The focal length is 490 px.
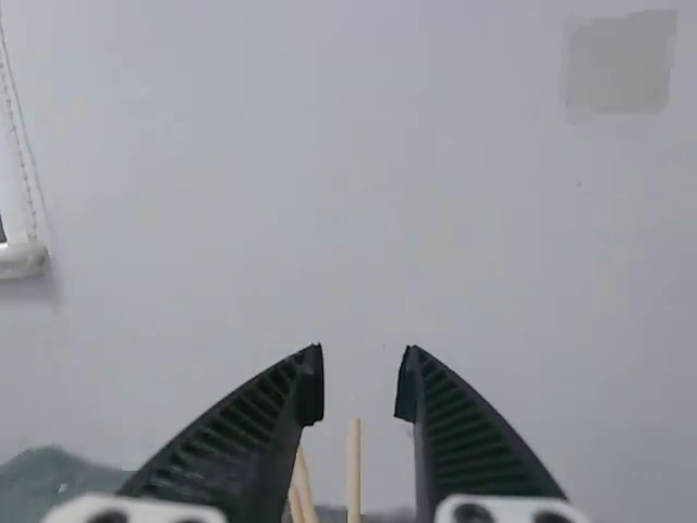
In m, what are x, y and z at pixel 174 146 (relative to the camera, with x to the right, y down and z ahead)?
(-0.168, -0.106, 0.450)

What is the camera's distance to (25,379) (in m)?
0.617

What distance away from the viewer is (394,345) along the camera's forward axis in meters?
0.424

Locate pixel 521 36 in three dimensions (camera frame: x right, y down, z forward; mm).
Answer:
(109, -151, 330)

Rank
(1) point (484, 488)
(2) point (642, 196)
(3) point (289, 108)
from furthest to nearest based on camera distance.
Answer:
(3) point (289, 108) > (2) point (642, 196) > (1) point (484, 488)

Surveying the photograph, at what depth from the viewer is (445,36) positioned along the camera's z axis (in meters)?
0.348

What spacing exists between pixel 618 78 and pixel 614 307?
6.07 inches

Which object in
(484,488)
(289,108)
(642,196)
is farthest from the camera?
(289,108)

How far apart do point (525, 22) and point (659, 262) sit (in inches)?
7.21

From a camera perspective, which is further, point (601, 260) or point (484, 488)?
point (601, 260)

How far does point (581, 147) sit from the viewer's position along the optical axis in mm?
334

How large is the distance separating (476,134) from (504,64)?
0.049 m

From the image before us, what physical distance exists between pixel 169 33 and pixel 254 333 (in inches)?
10.89

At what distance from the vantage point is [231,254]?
45.8cm

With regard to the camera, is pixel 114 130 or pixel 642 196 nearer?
pixel 642 196

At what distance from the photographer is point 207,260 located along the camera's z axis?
1.537ft

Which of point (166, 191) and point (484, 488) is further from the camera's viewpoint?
point (166, 191)

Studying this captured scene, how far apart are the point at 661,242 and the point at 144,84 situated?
0.437 metres

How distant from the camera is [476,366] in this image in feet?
1.313

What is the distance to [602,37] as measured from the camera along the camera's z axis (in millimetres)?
314

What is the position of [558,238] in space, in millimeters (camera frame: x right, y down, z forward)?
(143, -17, 352)

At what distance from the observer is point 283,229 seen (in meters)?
0.434
